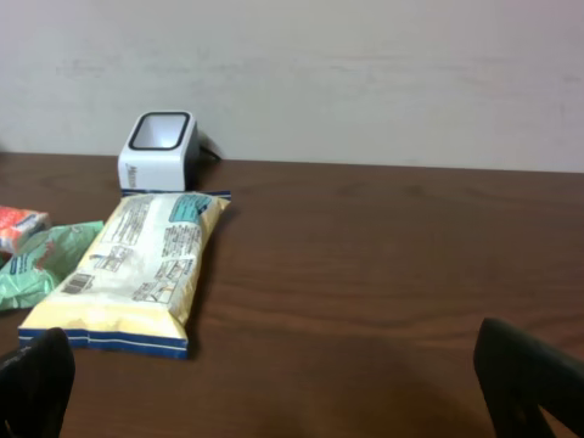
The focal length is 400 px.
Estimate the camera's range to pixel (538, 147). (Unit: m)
0.57 metres from the camera.

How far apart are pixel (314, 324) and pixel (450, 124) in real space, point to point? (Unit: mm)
It's about 376 millimetres.

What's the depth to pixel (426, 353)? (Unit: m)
Approximately 0.31 metres.

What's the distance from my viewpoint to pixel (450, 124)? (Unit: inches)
About 22 inches from the camera.

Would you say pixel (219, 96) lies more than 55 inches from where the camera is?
No

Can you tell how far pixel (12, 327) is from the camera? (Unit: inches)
Pixel (12, 327) sits about 13 inches away.

